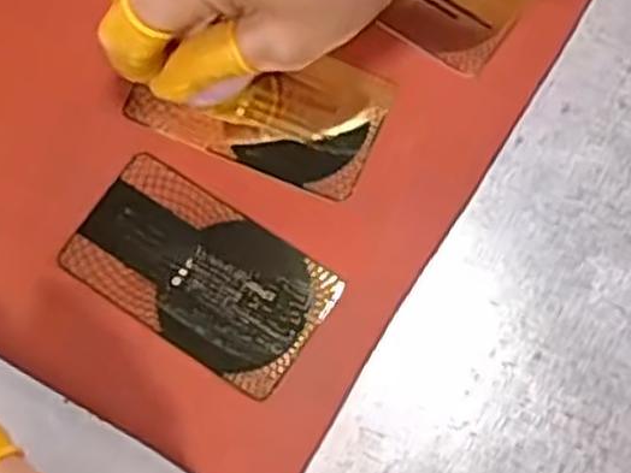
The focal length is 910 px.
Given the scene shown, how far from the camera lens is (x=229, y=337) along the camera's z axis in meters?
0.296

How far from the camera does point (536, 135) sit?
12.49 inches

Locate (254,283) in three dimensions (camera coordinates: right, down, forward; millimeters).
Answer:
(-20, 15, 300)

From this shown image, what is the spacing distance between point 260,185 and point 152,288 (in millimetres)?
50

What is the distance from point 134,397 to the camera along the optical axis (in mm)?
297

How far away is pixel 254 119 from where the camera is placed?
0.317 meters

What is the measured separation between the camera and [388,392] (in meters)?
0.295

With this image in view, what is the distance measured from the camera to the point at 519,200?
0.312 m

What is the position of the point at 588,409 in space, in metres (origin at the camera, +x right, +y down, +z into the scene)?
(0.088, 0.056, 0.290)

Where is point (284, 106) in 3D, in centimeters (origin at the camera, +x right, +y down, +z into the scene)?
(-1.1, -4.6, 31.8)

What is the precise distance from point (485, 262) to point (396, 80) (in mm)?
71

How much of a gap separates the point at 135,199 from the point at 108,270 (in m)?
0.026

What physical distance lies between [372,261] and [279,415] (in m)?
0.059

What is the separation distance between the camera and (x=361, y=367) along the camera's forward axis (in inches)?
11.67

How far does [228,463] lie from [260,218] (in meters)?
0.081

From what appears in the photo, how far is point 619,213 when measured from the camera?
308mm

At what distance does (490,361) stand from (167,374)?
0.346ft

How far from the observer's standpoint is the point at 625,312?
0.298 meters
